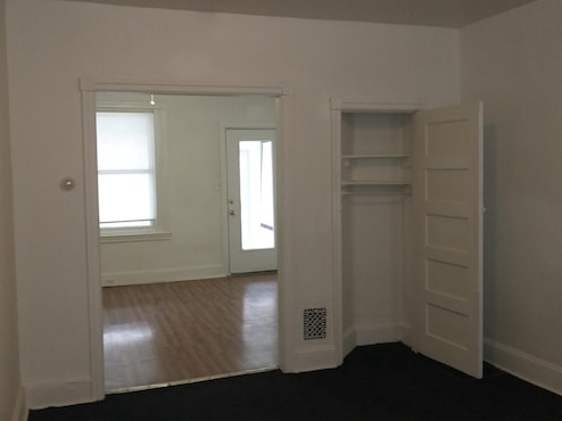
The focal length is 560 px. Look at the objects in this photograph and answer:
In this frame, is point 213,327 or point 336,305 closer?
point 336,305

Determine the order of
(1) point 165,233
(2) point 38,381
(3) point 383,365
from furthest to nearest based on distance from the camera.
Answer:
(1) point 165,233, (3) point 383,365, (2) point 38,381

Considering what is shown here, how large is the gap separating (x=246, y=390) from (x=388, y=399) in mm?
921

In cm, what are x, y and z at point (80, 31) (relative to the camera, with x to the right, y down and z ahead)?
(-126, -113, 349)

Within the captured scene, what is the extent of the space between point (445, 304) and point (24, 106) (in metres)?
3.15

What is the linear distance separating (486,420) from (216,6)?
3.02m

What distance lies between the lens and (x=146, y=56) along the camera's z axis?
3634 millimetres

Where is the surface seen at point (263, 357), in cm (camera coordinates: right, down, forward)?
(-14, 114, 437)

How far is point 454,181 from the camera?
3996 millimetres

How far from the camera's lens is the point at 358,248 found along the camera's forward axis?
4567 mm

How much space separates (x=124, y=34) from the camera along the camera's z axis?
11.8 ft

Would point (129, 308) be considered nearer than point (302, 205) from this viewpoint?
No

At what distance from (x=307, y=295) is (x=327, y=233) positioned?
0.47m

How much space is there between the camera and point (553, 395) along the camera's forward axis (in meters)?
3.61

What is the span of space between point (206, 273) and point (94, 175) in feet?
13.7

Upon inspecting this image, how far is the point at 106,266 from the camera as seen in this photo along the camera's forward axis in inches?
279

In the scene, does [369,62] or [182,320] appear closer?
[369,62]

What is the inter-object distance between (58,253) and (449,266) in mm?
2684

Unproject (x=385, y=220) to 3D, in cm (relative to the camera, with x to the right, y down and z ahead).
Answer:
(85, 8, 463)

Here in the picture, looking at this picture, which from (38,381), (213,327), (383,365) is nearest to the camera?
(38,381)

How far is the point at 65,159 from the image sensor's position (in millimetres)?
3480

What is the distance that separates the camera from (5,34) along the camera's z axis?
3.28 metres

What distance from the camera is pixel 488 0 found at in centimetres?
366
